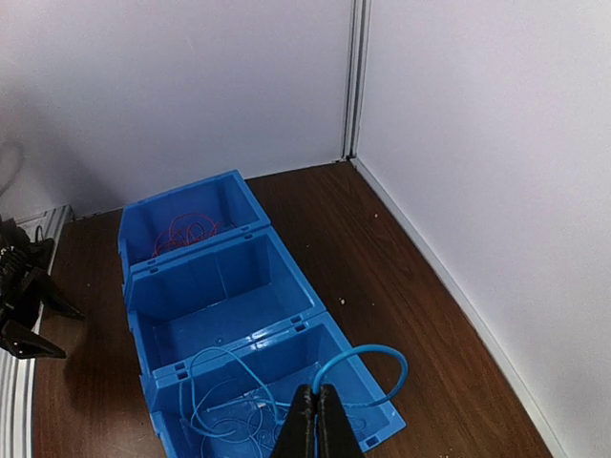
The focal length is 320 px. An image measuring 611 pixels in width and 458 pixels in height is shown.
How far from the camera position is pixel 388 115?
2.066 ft

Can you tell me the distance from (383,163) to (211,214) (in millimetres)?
382

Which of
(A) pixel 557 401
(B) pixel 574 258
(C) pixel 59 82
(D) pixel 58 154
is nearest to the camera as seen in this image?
(B) pixel 574 258

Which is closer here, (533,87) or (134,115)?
(533,87)

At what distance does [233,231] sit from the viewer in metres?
0.43

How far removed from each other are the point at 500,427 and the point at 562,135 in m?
0.39

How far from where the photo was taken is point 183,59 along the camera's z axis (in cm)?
54.1

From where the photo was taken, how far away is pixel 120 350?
0.41 m

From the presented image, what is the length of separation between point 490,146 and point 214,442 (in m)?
0.53

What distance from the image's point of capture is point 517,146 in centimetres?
34.8

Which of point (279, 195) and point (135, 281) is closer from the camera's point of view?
point (135, 281)

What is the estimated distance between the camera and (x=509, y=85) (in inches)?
13.03

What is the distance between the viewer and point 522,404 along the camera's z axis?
355 mm

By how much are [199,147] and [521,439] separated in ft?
2.66

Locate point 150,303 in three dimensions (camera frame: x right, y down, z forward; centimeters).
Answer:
(-22.4, 10.8, 40.9)

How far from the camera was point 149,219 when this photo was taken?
1.636ft

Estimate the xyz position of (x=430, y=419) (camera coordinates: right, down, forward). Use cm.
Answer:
(15.8, 25.3, 35.5)
